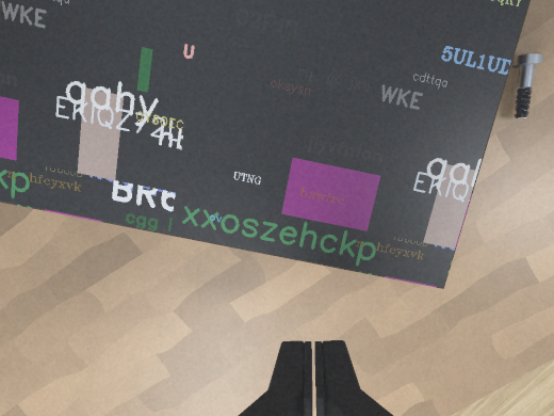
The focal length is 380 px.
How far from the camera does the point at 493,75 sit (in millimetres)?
123

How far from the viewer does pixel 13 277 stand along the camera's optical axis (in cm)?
19.1

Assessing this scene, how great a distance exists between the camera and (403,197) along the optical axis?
0.132 meters

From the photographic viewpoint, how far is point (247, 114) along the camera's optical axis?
0.430ft

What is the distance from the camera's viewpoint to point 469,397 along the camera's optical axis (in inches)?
7.33

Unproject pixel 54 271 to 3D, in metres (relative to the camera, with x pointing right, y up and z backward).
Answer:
(-0.106, -0.031, -0.189)

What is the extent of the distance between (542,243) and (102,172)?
0.630 ft

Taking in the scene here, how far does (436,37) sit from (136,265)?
0.518 feet

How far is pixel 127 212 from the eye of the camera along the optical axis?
0.140 meters

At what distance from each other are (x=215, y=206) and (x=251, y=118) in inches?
1.30

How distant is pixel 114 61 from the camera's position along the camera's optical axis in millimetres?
131

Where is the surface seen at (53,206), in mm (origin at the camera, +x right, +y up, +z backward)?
(-79, 0, -141)

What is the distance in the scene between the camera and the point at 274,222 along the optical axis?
0.137 m

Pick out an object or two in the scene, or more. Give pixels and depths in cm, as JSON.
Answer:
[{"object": "bolt", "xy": [525, 80], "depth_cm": 15.2}, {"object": "box", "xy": [260, 88], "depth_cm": 12.9}]

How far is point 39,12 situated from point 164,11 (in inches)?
1.57
